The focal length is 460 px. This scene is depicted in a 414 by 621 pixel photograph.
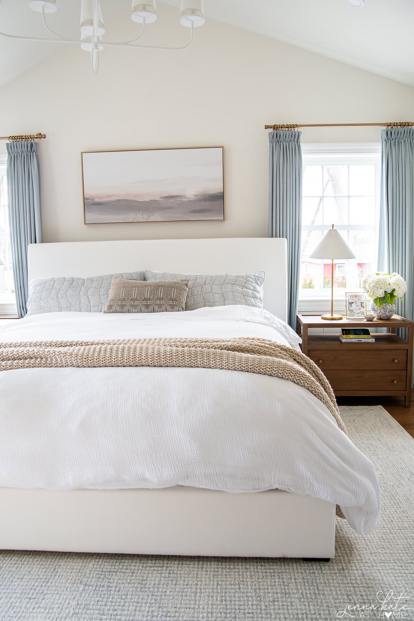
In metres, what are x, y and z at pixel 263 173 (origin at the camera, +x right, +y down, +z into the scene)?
(0.47, -1.14, 3.83)

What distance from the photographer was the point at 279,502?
5.24 feet

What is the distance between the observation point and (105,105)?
3822mm

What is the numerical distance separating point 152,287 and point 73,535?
1775 millimetres

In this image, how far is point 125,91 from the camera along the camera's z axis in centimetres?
380

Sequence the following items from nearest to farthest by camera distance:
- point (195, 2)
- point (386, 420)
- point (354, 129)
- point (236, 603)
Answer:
point (236, 603), point (195, 2), point (386, 420), point (354, 129)

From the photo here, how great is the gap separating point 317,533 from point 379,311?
219cm

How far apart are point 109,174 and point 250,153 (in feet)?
3.90

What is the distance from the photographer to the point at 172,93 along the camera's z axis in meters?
3.78

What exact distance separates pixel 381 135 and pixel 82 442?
3374 millimetres

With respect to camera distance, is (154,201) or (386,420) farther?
(154,201)

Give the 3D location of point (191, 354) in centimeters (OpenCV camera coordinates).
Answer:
(-6, 17, 181)

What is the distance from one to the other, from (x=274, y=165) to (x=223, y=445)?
2756mm

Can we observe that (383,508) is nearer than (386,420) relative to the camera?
Yes

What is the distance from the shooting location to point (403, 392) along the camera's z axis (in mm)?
3338

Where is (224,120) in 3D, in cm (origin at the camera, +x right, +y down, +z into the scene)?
(14, -156, 378)

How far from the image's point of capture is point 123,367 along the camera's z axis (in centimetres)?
178

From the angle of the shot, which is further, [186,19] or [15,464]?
[186,19]

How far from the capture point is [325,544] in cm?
163

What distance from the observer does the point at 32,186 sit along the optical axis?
386 cm

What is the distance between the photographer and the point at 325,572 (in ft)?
5.32

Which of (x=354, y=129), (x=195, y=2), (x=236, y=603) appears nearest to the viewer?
(x=236, y=603)

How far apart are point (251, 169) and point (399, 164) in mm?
1169
